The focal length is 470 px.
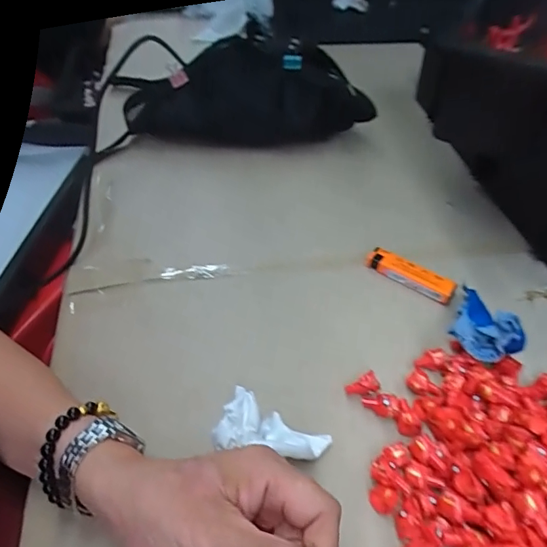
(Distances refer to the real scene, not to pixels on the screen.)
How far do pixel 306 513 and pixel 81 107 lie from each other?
1.006 m

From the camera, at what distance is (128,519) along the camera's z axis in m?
0.233

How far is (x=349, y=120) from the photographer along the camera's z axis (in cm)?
54.7

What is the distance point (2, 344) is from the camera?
1.162 feet

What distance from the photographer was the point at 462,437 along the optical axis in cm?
31.3

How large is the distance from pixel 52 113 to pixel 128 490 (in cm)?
93.9

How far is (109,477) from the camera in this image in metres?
0.249

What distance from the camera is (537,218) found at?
51.2 cm

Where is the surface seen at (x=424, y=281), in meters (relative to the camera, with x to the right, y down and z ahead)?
(0.133, 0.007, 0.414)

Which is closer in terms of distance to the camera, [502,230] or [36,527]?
[36,527]

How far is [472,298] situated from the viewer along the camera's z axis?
0.407 m

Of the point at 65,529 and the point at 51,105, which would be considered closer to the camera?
the point at 65,529

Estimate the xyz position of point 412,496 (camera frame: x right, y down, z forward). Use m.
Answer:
(0.090, 0.146, 0.306)

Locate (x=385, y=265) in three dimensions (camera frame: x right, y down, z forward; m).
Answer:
(0.103, -0.007, 0.432)

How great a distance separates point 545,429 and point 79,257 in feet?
1.350

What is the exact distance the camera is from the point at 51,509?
301mm

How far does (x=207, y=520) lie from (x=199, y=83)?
0.467m

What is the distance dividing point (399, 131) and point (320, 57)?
138 millimetres

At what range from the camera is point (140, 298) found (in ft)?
1.389

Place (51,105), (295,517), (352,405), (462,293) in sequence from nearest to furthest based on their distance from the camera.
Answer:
(295,517) → (352,405) → (462,293) → (51,105)

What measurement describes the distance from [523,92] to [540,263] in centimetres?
16.0

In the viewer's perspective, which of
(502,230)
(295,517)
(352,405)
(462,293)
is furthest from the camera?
(502,230)
